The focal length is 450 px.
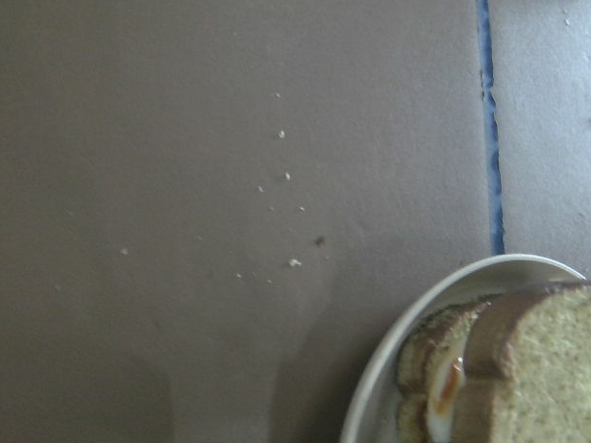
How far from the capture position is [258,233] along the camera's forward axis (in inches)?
7.46

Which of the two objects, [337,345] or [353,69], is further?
[353,69]

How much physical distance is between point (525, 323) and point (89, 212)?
6.40 inches

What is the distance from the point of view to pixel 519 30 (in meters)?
0.279

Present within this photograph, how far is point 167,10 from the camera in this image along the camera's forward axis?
7.27 inches

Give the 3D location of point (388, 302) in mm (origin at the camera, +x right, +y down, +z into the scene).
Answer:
(44, 38, 213)

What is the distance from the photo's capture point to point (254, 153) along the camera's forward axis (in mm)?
193

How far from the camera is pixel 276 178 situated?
0.643 ft

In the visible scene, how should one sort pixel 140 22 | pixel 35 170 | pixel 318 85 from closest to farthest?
pixel 35 170
pixel 140 22
pixel 318 85

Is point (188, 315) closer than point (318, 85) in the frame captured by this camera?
Yes

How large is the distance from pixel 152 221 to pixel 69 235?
0.095 ft

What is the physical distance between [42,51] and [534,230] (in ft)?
0.862

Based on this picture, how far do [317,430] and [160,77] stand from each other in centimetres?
16.1

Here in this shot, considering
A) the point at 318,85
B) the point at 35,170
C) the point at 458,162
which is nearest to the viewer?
the point at 35,170

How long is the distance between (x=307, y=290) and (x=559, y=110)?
8.45 inches

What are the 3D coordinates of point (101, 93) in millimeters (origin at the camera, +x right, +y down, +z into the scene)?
(-74, -48, 169)

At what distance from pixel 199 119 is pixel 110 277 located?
0.235 feet

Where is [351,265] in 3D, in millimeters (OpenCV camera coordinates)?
(26, 20, 207)

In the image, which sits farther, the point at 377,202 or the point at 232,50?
the point at 377,202

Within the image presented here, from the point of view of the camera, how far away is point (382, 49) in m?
0.231

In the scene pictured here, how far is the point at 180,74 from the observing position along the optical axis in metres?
0.183

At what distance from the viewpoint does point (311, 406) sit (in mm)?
190

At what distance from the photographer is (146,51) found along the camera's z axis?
0.179 metres
